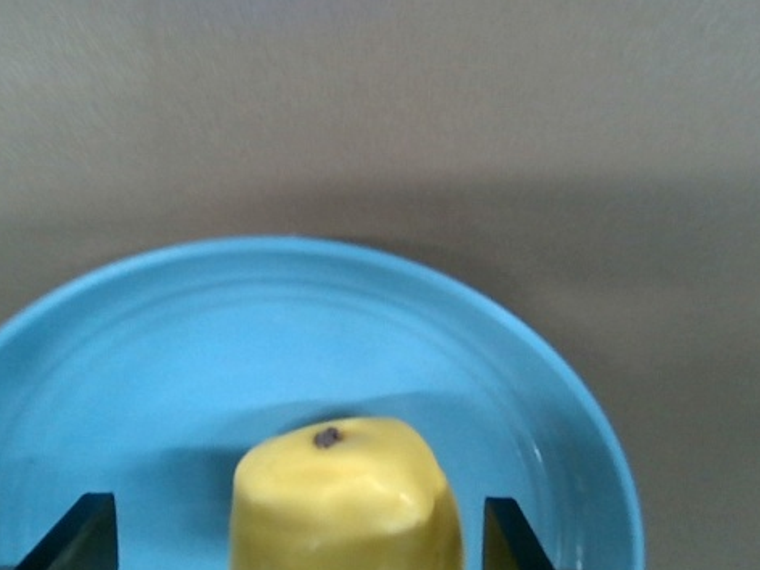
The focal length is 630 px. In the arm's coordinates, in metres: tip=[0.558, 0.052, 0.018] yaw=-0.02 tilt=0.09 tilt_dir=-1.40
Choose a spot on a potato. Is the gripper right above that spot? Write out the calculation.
Potato: pixel (346, 540)
Going straight down, the gripper lands at: (306, 511)
Gap right in the picture ~ 0.011 m
Gap up in the picture ~ 0.005 m (as if seen from straight overhead; perspective puts the point's pixel below the landing spot)
Picture right, in the arm's axes = (cos(yaw), sin(yaw)) = (cos(-0.02), sin(-0.02)) = (1.000, -0.020)
Picture up, in the arm's axes = (-sin(yaw), cos(yaw)) = (0.020, 1.000)
Move = gap right * picture right + gap up * picture up = 0.011 * (1.000, -0.020) + 0.005 * (0.020, 1.000) = (0.011, 0.005) m
New position = tip + move = (0.558, 0.052) + (0.011, 0.005) = (0.569, 0.057) m
Length of the move = sqrt(0.011**2 + 0.005**2) = 0.012 m
Lined up (within 0.02 m)? 0.012 < 0.02, so yes
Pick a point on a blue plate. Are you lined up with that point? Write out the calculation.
Blue plate: pixel (70, 379)
Going straight down, the gripper lands at: (306, 511)
Gap right in the picture ~ -0.065 m
Gap up in the picture ~ 0.032 m
Picture right, in the arm's axes = (cos(yaw), sin(yaw)) = (cos(-0.02), sin(-0.02)) = (1.000, -0.020)
Picture up, in the arm's axes = (-sin(yaw), cos(yaw)) = (0.020, 1.000)
Move = gap right * picture right + gap up * picture up = -0.065 * (1.000, -0.020) + 0.032 * (0.020, 1.000) = (-0.064, 0.033) m
New position = tip + move = (0.558, 0.052) + (-0.064, 0.033) = (0.494, 0.085) m
Length of the move = sqrt((-0.064)**2 + 0.033**2) = 0.072 m
Lined up (within 0.02 m)? 0.072 >= 0.02, so no
